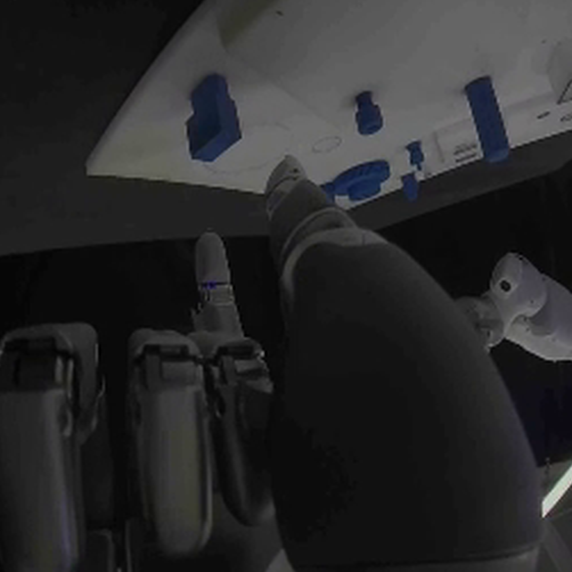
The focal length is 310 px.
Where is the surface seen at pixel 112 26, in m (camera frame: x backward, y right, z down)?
(-0.085, -0.062, -0.076)

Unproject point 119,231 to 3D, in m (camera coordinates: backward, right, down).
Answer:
(-0.277, -0.165, -0.045)

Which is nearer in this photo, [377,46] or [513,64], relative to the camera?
[377,46]

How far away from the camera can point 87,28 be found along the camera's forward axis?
0.08 meters

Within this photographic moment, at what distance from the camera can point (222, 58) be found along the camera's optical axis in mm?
112

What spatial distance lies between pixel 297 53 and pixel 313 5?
0.02 m

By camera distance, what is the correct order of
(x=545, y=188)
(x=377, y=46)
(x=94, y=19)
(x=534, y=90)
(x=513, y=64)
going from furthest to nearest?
(x=545, y=188)
(x=534, y=90)
(x=513, y=64)
(x=377, y=46)
(x=94, y=19)

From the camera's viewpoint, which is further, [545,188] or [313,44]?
[545,188]

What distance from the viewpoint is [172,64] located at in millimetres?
107

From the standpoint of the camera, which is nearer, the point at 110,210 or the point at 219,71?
the point at 219,71

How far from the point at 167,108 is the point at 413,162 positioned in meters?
0.22

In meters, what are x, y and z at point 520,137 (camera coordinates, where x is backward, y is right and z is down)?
(-0.277, 0.270, -0.139)

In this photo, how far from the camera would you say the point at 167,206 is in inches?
10.29

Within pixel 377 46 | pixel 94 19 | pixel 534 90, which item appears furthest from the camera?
pixel 534 90

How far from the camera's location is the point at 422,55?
11.5cm

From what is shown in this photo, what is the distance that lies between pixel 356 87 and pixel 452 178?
408 mm

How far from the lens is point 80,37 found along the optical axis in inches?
3.26

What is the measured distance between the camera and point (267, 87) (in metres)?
0.14

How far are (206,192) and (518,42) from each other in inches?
9.42

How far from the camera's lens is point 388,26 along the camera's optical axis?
9.5 centimetres

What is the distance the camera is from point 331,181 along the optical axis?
31.4 cm

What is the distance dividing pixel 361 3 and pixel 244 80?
64mm

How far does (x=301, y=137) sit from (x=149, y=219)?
0.16 m
